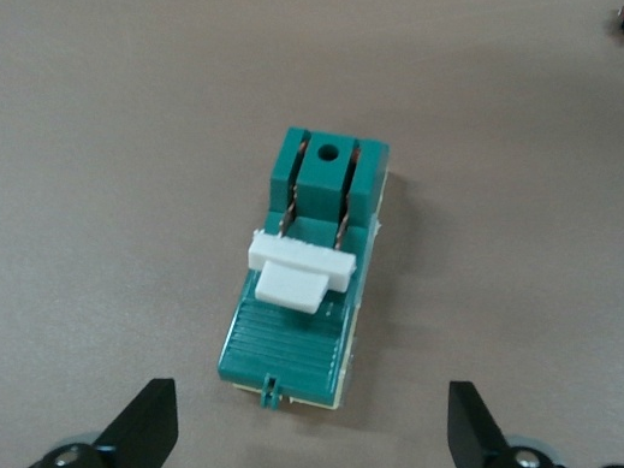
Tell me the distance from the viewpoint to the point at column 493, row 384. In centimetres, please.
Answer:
18.4 centimetres
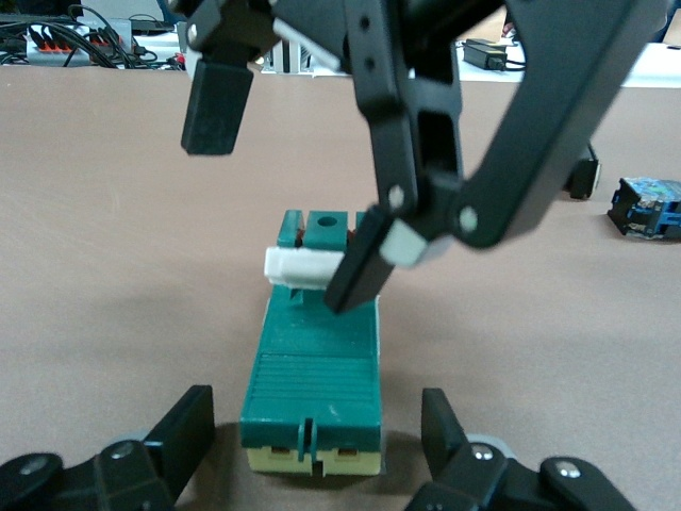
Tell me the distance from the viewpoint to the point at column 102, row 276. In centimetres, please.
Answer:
22.2 centimetres
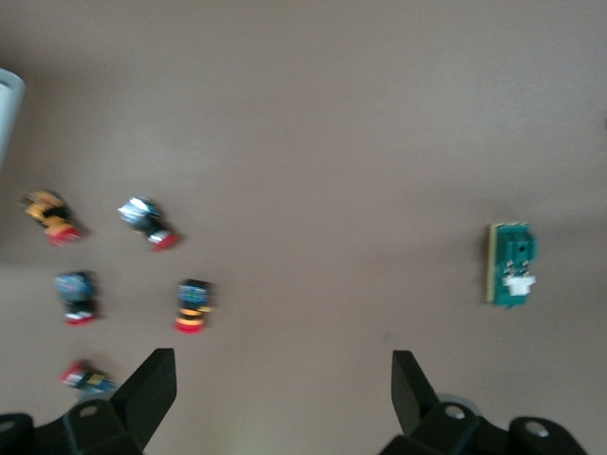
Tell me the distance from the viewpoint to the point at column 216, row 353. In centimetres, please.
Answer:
58.5 centimetres
